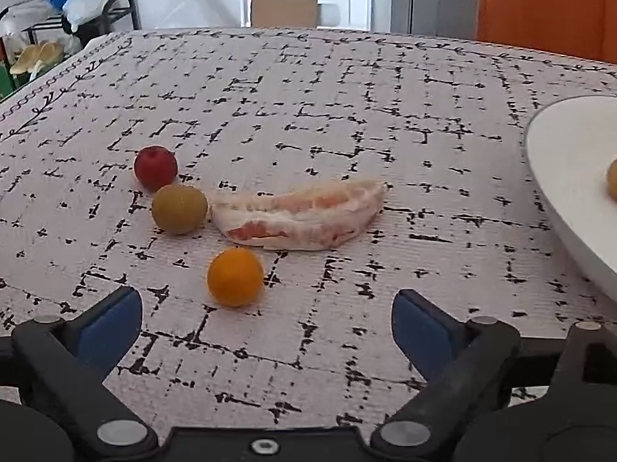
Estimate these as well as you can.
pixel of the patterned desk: [316, 89]
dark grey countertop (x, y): can't see any dark grey countertop
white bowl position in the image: [568, 166]
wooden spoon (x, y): no wooden spoon in view
